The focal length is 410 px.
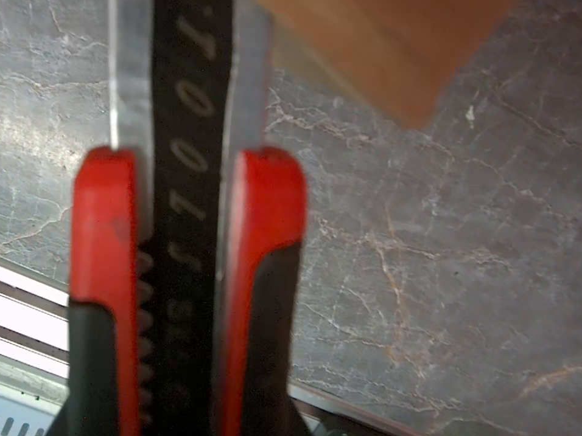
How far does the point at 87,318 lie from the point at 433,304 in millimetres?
274

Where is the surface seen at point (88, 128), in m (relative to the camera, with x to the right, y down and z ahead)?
(-0.105, -0.044, 0.195)

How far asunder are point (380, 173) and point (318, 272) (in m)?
0.066

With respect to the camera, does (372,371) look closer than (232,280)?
No

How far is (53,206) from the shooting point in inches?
8.11

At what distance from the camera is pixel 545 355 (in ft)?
1.113

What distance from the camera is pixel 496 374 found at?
33.7 cm

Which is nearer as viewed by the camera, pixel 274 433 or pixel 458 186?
pixel 274 433

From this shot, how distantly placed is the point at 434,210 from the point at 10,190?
241mm

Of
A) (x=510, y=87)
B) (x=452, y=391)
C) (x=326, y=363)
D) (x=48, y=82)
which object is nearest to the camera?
(x=48, y=82)

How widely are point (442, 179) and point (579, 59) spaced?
8.4 cm

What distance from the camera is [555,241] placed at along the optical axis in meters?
0.301

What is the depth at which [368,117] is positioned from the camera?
0.774 ft

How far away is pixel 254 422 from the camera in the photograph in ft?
0.212

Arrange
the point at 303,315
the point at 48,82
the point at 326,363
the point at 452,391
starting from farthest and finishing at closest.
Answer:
the point at 452,391 → the point at 326,363 → the point at 303,315 → the point at 48,82

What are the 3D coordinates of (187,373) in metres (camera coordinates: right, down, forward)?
(-0.017, 0.023, 0.066)

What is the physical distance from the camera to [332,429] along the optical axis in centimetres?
33.3

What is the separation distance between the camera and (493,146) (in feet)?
0.862

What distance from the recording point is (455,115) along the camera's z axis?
0.249 m

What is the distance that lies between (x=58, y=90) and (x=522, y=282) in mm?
294

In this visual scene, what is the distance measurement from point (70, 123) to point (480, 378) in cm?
30.7

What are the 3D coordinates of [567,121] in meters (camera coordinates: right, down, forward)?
(0.141, -0.051, 0.268)

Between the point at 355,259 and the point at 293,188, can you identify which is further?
the point at 355,259
